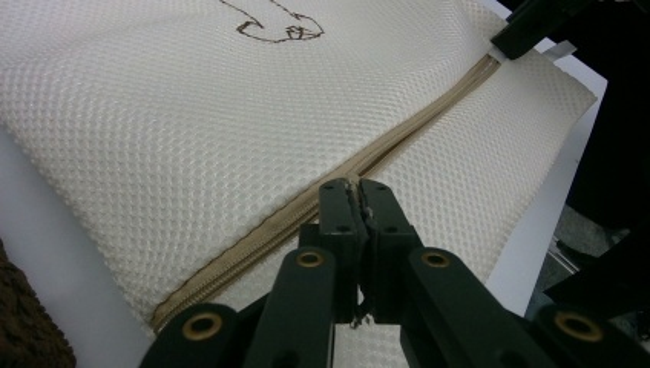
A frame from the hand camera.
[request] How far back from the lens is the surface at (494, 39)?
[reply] 10.1 inches
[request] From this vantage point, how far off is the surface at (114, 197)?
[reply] 5.0 inches
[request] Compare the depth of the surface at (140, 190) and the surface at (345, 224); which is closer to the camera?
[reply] the surface at (345, 224)
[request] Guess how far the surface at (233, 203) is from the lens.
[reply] 5.1 inches
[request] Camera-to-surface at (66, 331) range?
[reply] 4.6 inches
